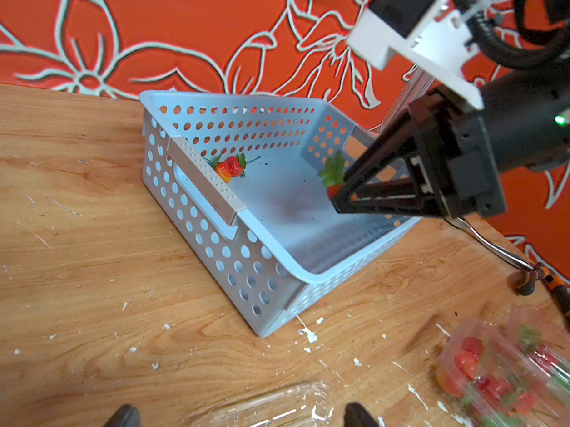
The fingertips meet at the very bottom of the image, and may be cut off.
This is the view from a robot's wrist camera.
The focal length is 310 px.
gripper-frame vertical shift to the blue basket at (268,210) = Down: 37 millimetres.
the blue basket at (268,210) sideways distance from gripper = Right: 32 millimetres.
